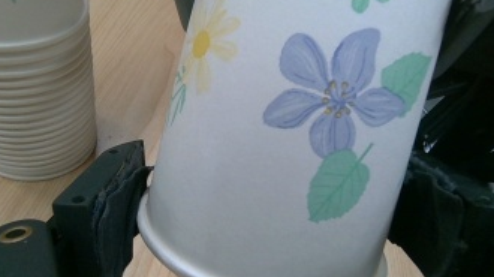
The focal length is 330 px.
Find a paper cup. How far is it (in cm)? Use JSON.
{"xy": [310, 53], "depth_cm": 6.0}
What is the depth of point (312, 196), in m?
0.066
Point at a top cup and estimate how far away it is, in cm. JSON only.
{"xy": [8, 14], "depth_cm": 12.0}
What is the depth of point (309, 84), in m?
0.062
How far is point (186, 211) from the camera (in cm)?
7.2
